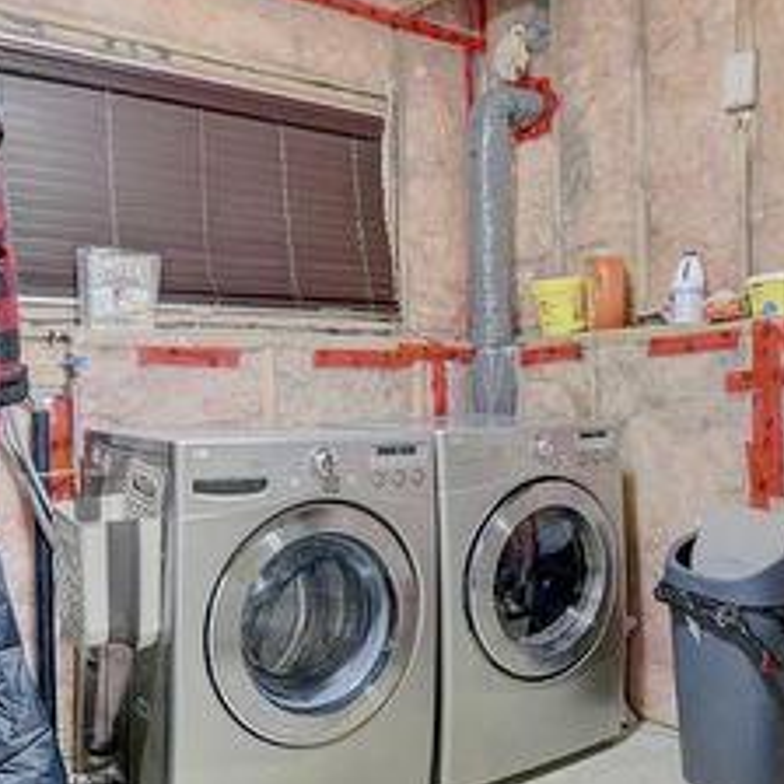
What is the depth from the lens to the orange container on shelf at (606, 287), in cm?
288.1
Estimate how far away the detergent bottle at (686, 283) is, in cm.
262.3
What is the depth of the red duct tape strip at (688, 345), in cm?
252.9
